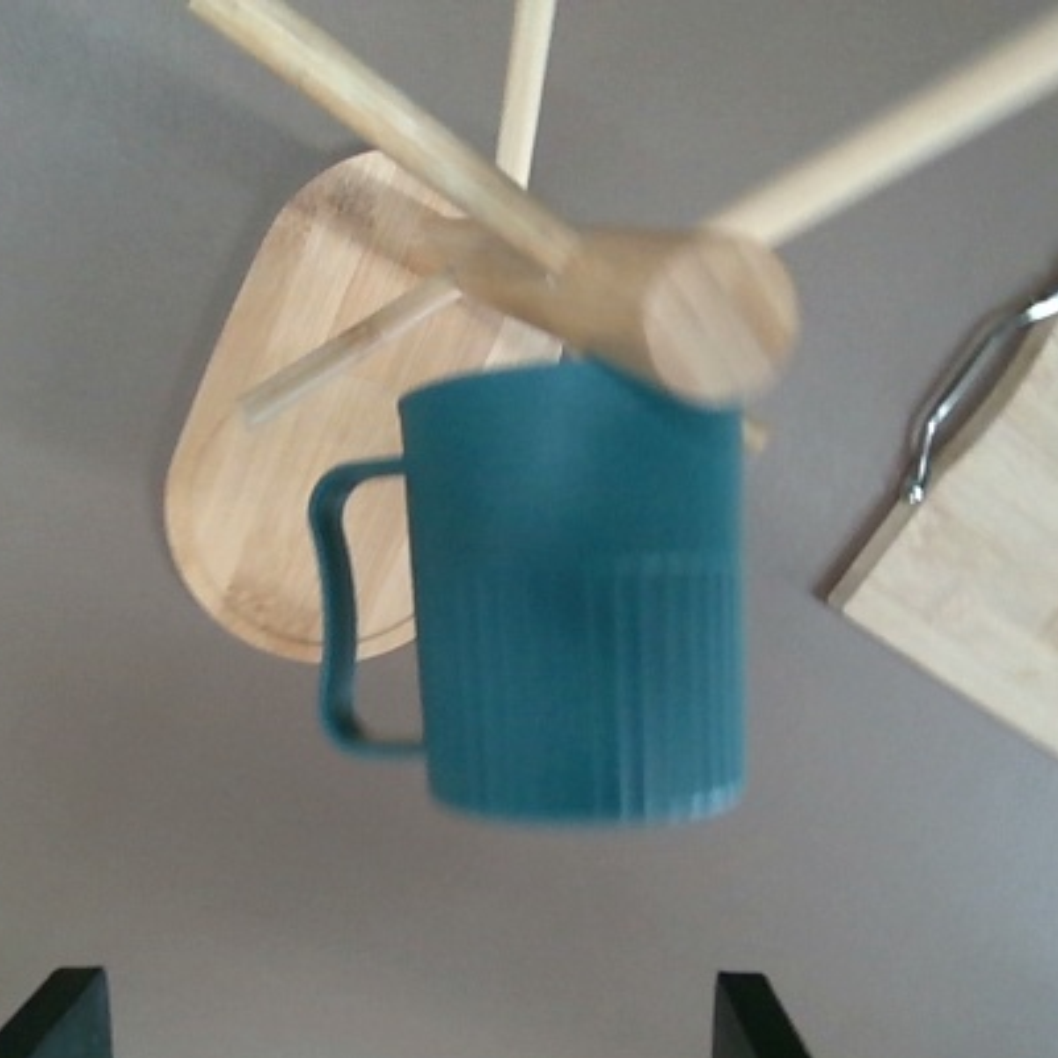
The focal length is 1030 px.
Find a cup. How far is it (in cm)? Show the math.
Position in the image: (576, 494)
Edge pixels: (522, 369), (531, 822)
Size in the image = sqrt((531 - 522)**2 + (822 - 369)**2) = 453 px
Real size ~ 8.3 cm
Depth = focal length * real size / size in the image = 1030 * 8.3 / 453 = 18.9 cm
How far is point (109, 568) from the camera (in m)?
0.439
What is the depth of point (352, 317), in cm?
40.8
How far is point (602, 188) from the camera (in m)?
0.417
